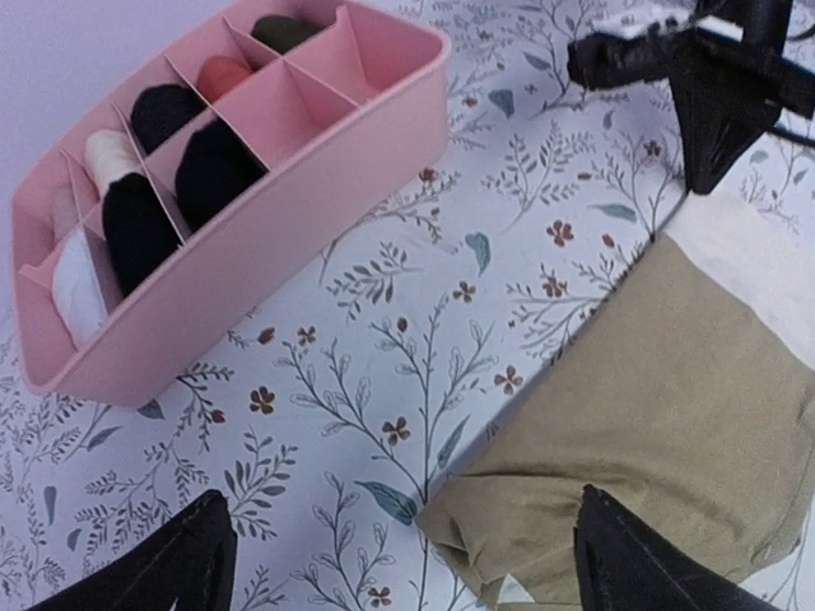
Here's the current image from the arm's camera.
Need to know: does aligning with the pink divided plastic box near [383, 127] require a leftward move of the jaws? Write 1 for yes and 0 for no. 1
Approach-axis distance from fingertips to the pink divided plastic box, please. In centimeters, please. 16.9
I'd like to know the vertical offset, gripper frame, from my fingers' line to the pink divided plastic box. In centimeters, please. up: 7.6
